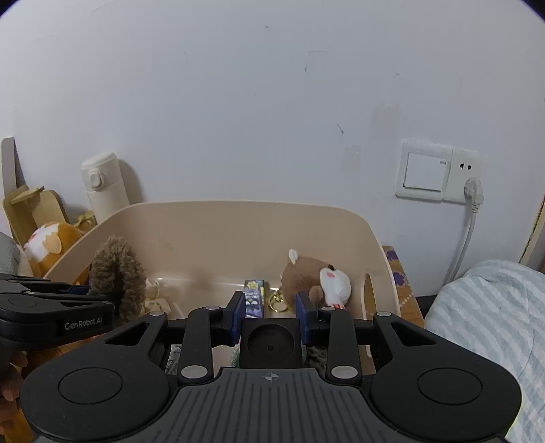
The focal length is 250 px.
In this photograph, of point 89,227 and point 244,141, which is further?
point 89,227

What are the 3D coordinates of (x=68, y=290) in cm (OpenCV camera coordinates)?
(-16.6, 4.2, 15.8)

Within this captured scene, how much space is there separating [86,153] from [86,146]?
14mm

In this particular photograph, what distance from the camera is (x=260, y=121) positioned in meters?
0.314

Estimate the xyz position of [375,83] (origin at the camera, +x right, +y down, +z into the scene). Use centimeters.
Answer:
(13.8, -20.3, 26.7)

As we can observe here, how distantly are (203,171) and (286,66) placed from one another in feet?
0.628

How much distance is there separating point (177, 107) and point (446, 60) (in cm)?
39.2

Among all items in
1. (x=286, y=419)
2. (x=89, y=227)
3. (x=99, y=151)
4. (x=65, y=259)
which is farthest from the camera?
(x=89, y=227)

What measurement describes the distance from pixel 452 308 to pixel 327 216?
224 millimetres

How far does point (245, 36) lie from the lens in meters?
0.249

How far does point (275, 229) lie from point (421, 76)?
0.292 meters

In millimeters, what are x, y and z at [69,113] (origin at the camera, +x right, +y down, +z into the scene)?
(-359, -225, 308)

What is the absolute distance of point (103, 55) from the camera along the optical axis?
25.5 centimetres

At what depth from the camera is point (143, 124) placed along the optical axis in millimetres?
323

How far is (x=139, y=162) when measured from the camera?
14.09 inches

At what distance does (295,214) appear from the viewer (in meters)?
0.266

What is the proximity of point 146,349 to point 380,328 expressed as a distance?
0.075m

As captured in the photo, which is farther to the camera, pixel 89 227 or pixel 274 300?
pixel 89 227

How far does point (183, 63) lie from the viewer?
272 millimetres

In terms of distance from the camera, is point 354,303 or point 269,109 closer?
point 354,303

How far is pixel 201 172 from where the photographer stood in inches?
14.24

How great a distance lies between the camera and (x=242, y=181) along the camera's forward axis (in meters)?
0.364

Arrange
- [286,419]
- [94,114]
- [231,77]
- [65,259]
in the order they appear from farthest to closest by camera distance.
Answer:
[94,114]
[231,77]
[65,259]
[286,419]
